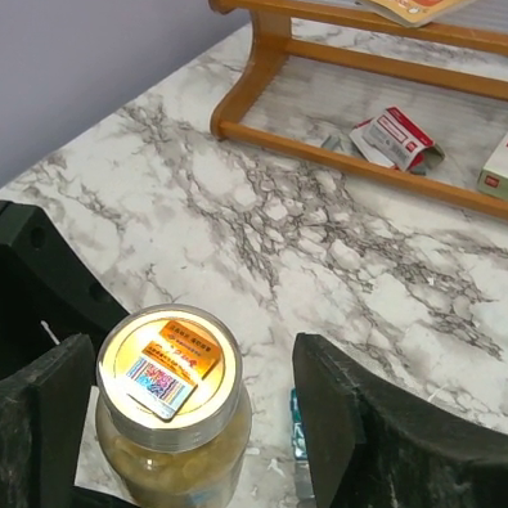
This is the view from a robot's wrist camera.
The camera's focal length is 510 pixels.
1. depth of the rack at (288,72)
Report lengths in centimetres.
Maybe 66.2 cm.
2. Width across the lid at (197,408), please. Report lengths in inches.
About 1.5 in across.
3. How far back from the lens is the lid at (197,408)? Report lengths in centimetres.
That's 13.0 cm.
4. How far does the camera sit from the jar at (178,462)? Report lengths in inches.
6.0 in.
